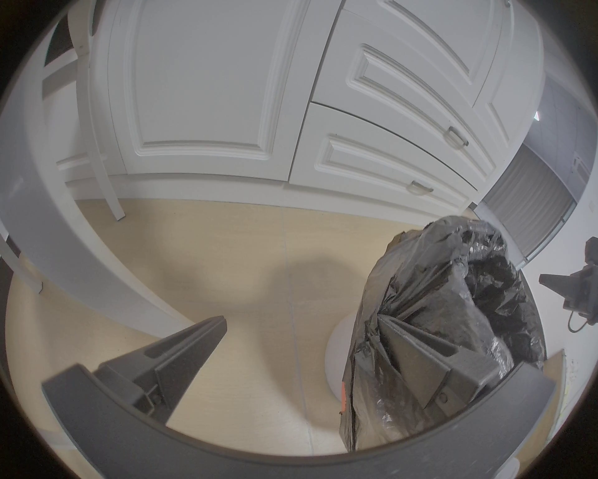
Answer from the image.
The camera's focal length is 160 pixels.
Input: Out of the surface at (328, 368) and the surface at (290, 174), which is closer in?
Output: surface at (328, 368)
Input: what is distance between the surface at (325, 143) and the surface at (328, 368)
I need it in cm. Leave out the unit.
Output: 41.5
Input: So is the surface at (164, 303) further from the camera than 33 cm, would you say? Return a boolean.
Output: false
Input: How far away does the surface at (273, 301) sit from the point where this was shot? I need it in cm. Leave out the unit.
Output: 27.5
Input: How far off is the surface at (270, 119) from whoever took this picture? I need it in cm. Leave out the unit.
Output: 25.1
